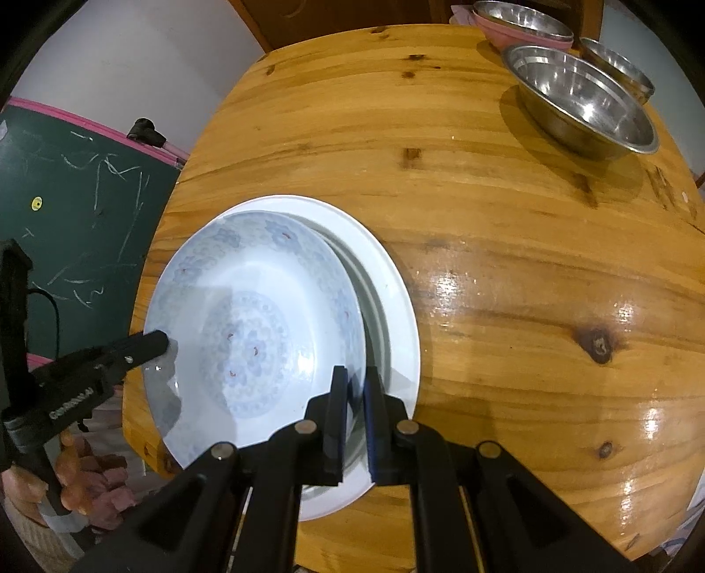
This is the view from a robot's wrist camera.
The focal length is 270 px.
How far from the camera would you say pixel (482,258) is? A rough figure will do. Approximately 0.15 m.
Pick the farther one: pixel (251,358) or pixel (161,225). Pixel (161,225).
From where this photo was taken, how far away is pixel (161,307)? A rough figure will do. Approximately 0.17 m.
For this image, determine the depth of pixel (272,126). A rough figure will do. Approximately 0.23 m.
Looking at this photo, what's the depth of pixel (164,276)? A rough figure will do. Approximately 0.17 m.
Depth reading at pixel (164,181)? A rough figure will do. Approximately 0.44 m.
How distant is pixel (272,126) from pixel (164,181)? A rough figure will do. Approximately 0.41 m.
